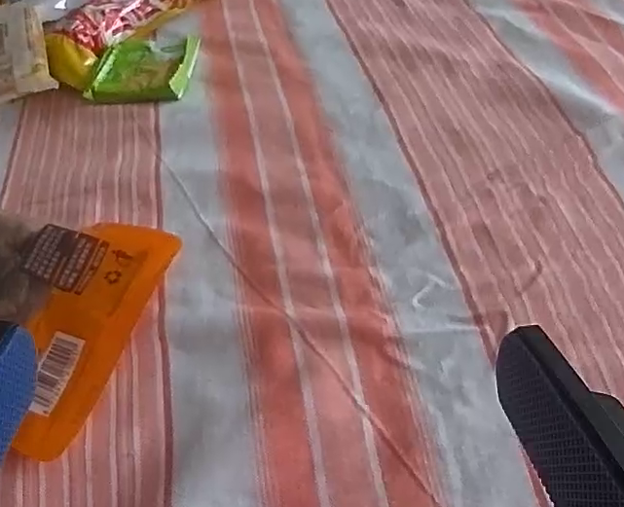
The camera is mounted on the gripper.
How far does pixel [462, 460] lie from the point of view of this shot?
The depth is 17.5 cm.
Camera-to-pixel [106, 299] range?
Looks like 22.1 cm.
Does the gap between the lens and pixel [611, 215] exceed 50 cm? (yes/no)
no
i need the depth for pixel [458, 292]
I'd say 21.4 cm.
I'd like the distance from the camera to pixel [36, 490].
It's about 17.5 cm away.
